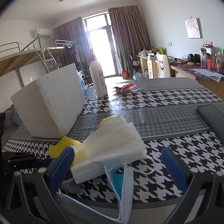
Q1. Which has more distance from the camera: the tissue at (x=114, y=146) or the point at (x=184, y=94)? Reply in plain English.
A1. It's the point at (x=184, y=94).

Q2. Which has more distance from the camera: the point at (x=132, y=34) or the point at (x=125, y=84)? Reply in plain English.
A2. It's the point at (x=132, y=34).

Q3. Which has more distance from the camera: the point at (x=94, y=157) or the point at (x=48, y=43)? Reply in plain English.
A3. It's the point at (x=48, y=43).

